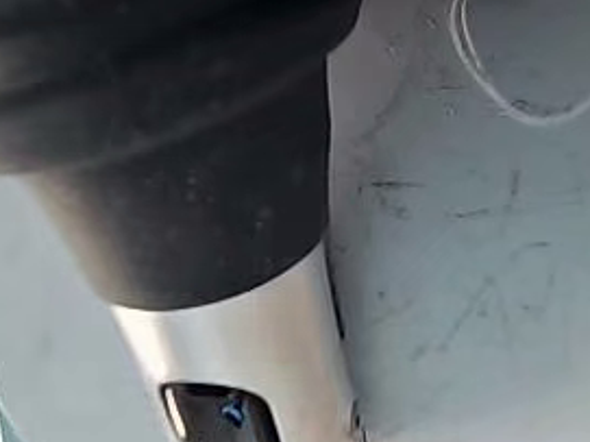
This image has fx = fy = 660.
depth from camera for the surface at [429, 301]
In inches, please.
3.2 in from the camera.
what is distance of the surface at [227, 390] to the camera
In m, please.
The camera is 0.071 m from the surface at [227, 390].
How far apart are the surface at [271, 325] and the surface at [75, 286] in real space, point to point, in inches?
Best guess: 1.4 in.
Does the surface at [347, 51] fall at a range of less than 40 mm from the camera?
Nope
